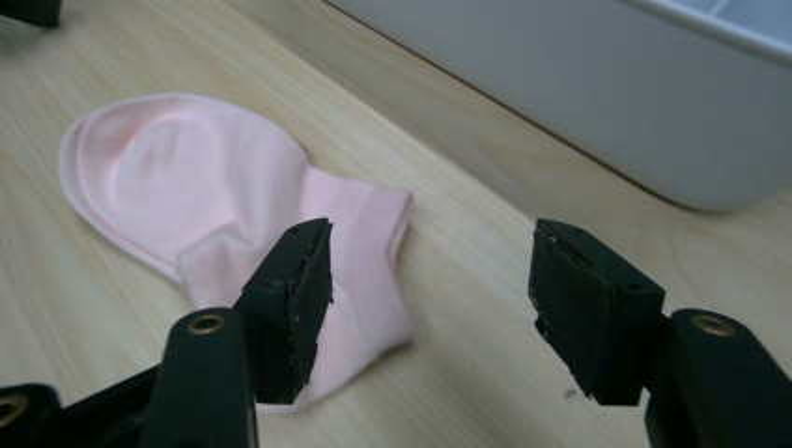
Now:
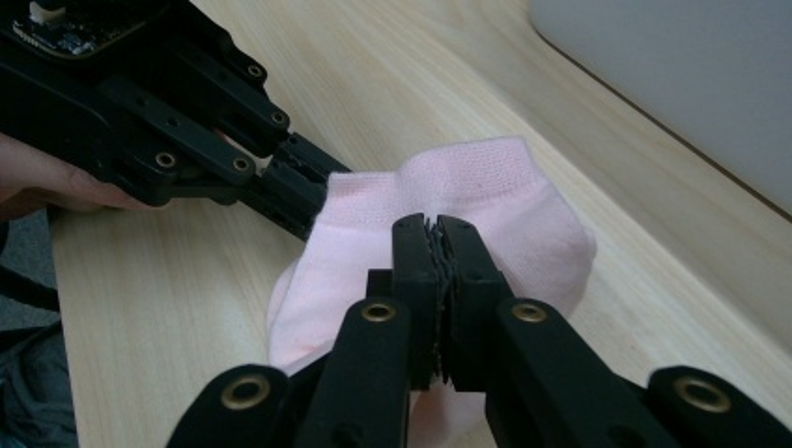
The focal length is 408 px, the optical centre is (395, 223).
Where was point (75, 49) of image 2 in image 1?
moved
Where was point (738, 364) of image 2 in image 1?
[427, 177]
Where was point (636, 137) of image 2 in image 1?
[368, 46]
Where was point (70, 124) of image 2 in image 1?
moved
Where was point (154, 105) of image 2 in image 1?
moved
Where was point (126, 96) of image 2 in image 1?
moved
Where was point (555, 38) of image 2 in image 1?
out of view
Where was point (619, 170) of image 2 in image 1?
[355, 71]
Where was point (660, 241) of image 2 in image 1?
[381, 112]
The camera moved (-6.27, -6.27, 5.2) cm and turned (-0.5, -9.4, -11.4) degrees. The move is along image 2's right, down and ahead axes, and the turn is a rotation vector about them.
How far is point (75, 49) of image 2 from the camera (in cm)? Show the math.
Same point in image 1: it moved, so can't triangulate
Depth: about 11.3 cm
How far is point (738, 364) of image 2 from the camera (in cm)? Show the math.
Same point in image 1: (427, 177)
Lens distortion: small
Without the rotation = (427, 177) rotated by (0.5, 9.4, 11.4) degrees = (505, 186)
Disparity in x = 505 - 738 = -233 px
Pixels from centre = 505 - 395 = 110 px
Depth = (focal length * move right - pixels from centre * move ahead) / disparity = (408 * (-6.27) - 110 * 5.2) / (-233) = (-2558.16 - 572) / (-233) = -3130.16 / (-233) = 13.4 cm
